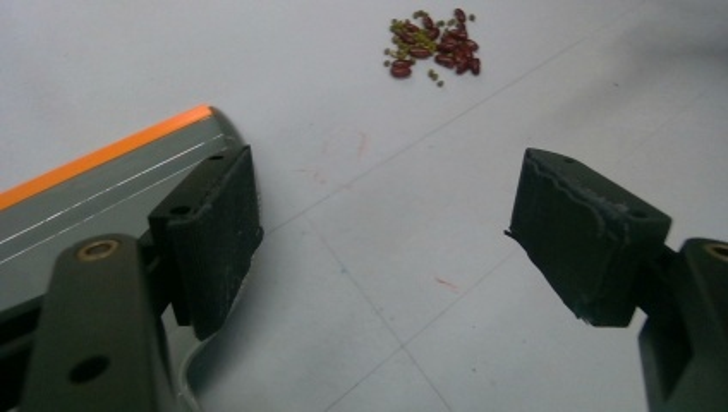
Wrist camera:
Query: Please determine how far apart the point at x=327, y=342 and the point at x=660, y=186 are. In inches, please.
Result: About 9.3 inches.
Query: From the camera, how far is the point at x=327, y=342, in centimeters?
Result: Depth: 18.6 centimeters.
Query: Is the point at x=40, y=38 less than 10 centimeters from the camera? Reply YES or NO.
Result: NO.
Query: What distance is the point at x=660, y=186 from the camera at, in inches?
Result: I'd say 9.6 inches.
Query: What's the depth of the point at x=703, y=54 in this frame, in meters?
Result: 0.307 meters or so.
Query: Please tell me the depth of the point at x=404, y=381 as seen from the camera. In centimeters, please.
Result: Roughly 18.1 centimeters.
